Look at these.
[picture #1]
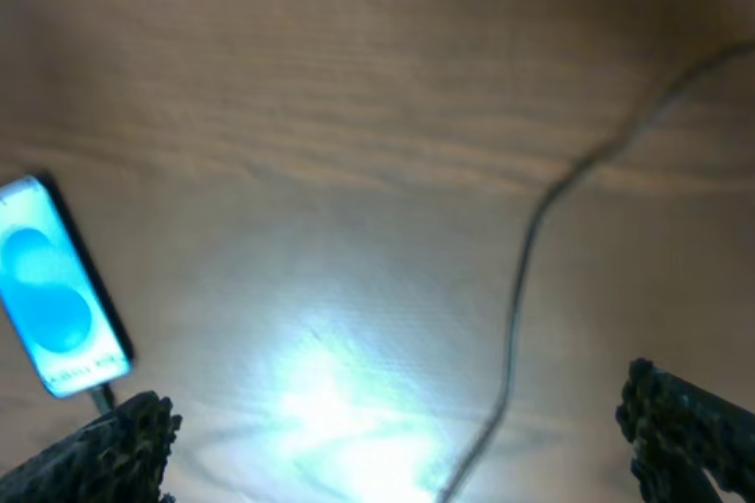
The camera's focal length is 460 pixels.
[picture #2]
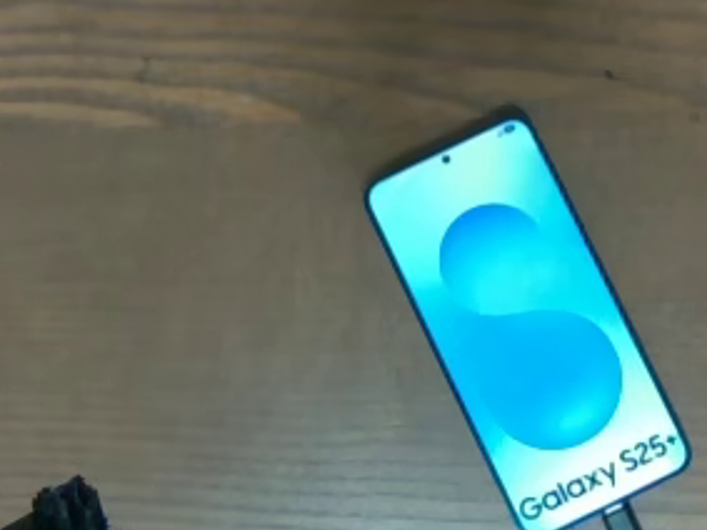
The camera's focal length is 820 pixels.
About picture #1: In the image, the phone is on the left.
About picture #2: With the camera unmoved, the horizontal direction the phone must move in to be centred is left.
